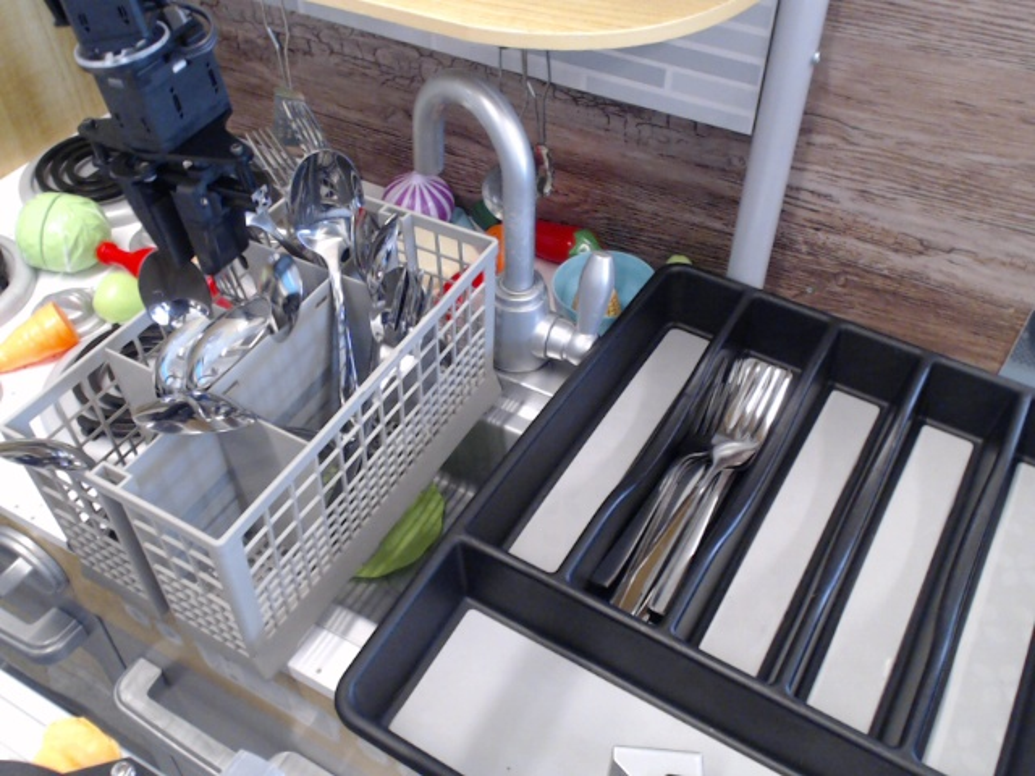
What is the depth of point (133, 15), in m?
0.399
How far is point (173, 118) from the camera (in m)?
0.433
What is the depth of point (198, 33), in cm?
43.3
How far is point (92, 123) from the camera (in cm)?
46.5
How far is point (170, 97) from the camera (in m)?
0.428
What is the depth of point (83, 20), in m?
0.397
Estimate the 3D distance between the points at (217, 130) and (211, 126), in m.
0.005
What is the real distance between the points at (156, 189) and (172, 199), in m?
0.014
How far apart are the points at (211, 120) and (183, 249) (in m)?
0.073
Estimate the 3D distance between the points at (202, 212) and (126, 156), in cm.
5.1
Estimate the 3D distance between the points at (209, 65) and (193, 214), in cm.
6.7
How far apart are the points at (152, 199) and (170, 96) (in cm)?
5.9
